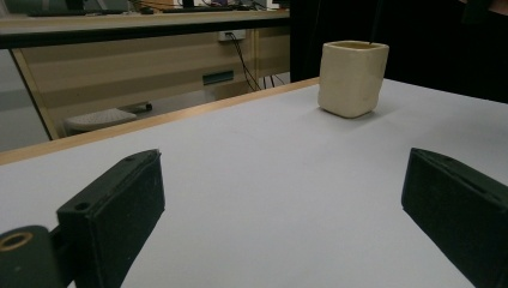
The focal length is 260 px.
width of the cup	9.5cm
